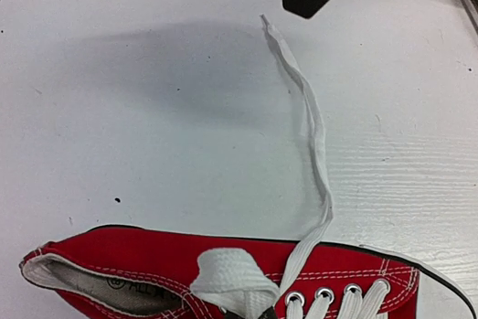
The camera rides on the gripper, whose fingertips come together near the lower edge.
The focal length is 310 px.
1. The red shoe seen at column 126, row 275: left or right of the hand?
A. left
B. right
A
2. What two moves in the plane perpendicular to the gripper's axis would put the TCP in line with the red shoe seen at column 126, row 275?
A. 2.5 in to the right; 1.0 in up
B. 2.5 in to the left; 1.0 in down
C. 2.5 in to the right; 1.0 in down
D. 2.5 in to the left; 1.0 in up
B
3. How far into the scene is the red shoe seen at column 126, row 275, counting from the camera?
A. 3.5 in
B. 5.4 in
B
